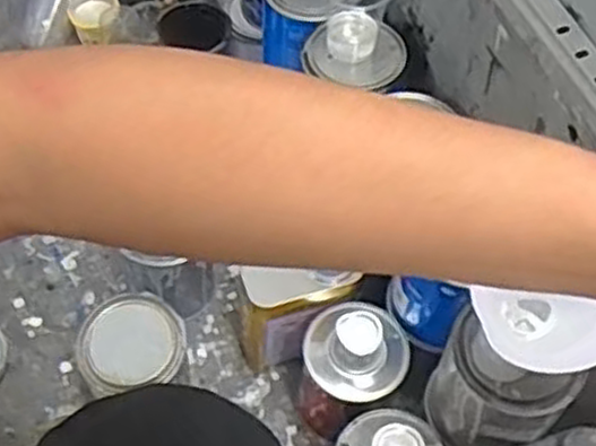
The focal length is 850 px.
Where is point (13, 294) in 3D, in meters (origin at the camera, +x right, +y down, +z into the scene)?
(-0.342, 0.086, 1.004)

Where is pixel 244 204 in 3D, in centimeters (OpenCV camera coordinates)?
(-1.8, -0.6, 28.8)

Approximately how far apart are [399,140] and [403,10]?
64.7 centimetres

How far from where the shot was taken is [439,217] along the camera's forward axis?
0.913 ft

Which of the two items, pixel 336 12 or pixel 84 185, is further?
pixel 336 12

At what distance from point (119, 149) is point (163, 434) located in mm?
391

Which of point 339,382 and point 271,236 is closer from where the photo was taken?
point 271,236

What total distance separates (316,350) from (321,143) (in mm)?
574

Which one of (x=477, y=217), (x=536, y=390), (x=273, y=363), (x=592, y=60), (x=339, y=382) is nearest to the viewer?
(x=477, y=217)

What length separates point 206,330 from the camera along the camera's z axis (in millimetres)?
974

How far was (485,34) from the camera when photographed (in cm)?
75.5

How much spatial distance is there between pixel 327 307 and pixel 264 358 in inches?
5.20

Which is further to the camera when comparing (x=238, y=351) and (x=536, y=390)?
(x=238, y=351)

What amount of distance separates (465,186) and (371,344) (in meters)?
0.52

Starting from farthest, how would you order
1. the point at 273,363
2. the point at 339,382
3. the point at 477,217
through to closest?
the point at 273,363
the point at 339,382
the point at 477,217

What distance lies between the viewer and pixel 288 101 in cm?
28.5

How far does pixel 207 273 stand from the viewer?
39.14 inches

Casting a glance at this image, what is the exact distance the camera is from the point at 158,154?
0.922 ft

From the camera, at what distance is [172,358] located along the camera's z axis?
0.83 m

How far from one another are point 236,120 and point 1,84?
0.08 metres

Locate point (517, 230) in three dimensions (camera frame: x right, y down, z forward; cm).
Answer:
(7.0, 0.3, 27.6)

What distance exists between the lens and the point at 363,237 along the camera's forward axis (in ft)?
0.95

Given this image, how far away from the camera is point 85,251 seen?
1031mm
